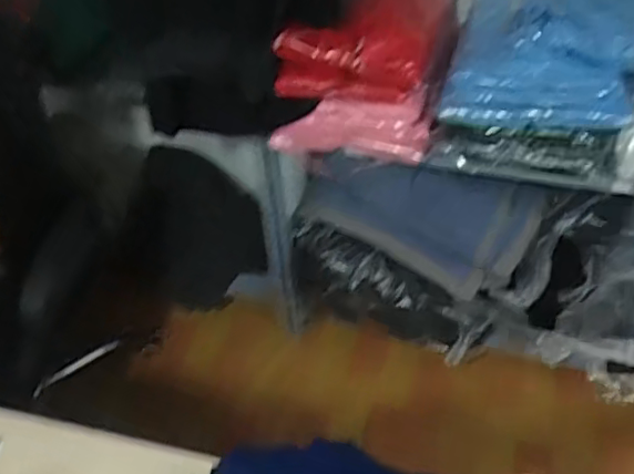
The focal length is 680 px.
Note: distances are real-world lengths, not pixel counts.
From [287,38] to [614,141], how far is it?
1.907ft

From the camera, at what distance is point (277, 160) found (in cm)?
140.8

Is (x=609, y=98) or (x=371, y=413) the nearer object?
(x=609, y=98)

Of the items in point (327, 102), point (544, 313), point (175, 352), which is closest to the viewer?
point (327, 102)

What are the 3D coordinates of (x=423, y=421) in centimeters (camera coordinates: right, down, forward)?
(29.9, 51.5, 188.0)

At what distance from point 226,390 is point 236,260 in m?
0.385

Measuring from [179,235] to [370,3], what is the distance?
977 millimetres

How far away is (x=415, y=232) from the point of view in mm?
1511

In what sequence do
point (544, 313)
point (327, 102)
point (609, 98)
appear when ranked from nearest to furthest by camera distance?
point (609, 98)
point (327, 102)
point (544, 313)

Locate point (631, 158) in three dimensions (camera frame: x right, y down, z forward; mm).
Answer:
(537, -134, 1147)

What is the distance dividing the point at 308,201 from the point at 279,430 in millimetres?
669

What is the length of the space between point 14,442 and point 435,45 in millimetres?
942

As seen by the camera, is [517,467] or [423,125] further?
[517,467]

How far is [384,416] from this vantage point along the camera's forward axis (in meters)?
1.904

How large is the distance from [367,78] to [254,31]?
8.28 inches

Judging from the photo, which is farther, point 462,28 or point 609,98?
point 462,28

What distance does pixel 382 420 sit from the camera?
1913 millimetres

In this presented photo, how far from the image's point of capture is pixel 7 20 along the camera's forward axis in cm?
126.3

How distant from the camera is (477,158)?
124.6cm

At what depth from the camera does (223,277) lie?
6.702 feet

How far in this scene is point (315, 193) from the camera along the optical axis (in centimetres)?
143.4

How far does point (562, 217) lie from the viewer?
144.2 cm

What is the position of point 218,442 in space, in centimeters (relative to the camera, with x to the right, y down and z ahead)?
(-25.1, 52.7, 173.5)
